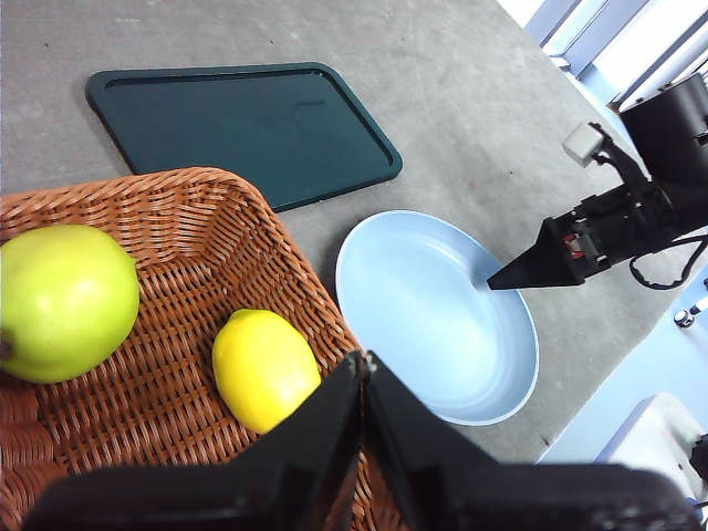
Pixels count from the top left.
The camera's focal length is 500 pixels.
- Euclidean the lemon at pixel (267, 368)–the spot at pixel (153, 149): 22.5 centimeters
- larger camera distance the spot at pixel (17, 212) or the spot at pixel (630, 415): the spot at pixel (630, 415)
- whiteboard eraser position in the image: whiteboard eraser not visible
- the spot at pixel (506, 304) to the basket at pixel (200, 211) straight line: 30.4 centimeters
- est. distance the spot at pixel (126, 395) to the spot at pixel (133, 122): 22.9 centimeters
